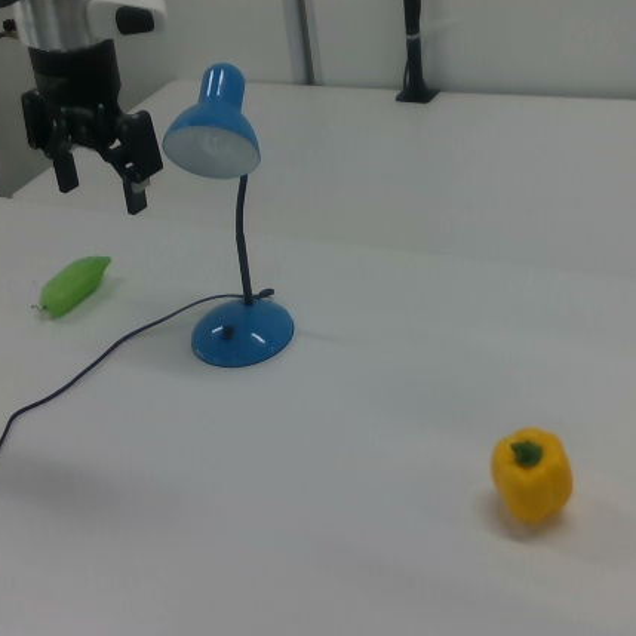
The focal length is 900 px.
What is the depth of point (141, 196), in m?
0.86
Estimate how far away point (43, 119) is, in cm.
88.4
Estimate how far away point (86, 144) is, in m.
0.85
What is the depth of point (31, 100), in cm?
86.7
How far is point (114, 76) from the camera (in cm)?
81.9
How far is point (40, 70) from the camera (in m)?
0.80
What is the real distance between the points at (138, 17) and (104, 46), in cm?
4.8
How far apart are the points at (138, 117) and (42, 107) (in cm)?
12.1
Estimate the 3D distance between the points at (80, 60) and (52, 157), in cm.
14.1
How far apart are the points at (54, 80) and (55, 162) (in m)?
0.12
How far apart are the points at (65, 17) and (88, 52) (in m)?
0.05
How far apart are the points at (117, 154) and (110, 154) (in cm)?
0.8
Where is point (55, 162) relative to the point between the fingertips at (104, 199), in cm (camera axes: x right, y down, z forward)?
-4.7, -3.6, -0.6
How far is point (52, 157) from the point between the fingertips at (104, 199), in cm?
6.4
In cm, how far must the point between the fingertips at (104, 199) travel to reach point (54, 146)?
7.1
